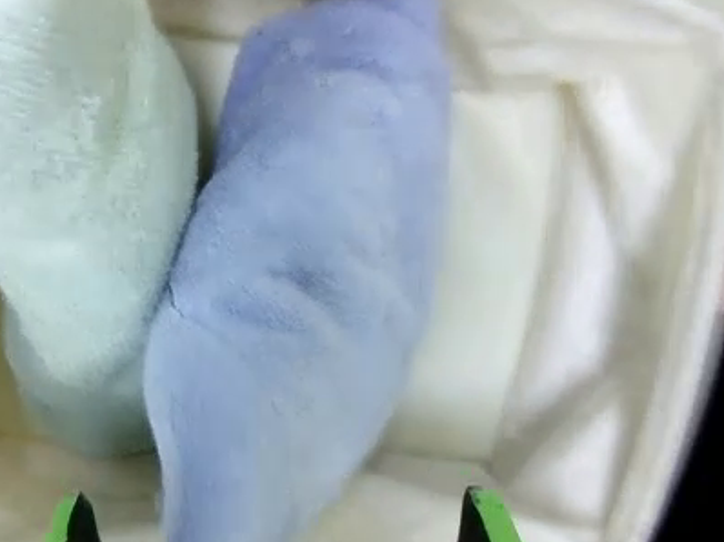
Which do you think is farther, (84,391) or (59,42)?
(84,391)

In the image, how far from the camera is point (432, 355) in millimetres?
313

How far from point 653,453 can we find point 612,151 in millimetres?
124

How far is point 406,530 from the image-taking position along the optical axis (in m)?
0.237

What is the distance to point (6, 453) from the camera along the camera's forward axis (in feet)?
0.836

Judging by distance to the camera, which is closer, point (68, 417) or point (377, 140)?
point (377, 140)

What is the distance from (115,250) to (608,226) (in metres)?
0.215

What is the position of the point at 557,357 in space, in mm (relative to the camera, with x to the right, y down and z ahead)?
(95, 40, 309)

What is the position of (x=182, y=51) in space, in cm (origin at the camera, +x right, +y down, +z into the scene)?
(-7.4, -9.4, 26.4)

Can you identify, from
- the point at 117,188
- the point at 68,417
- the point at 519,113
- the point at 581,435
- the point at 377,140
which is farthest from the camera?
the point at 519,113

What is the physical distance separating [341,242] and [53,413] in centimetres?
15.3

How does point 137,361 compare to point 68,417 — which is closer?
point 137,361

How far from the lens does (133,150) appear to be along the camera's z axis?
5.76 inches

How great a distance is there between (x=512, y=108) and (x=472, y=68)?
0.041 meters

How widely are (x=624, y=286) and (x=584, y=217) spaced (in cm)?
3.9

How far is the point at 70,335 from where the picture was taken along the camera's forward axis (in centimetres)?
18.3

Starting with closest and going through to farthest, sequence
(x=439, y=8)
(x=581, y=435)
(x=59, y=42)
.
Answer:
(x=59, y=42)
(x=439, y=8)
(x=581, y=435)

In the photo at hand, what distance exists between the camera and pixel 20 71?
0.321ft

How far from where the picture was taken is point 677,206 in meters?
0.235

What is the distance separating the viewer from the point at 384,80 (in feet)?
0.635

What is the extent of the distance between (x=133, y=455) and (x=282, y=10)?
19.7 centimetres

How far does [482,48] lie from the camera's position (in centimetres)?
24.2

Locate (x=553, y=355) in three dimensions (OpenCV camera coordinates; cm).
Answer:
(9.3, 4.0, 31.0)
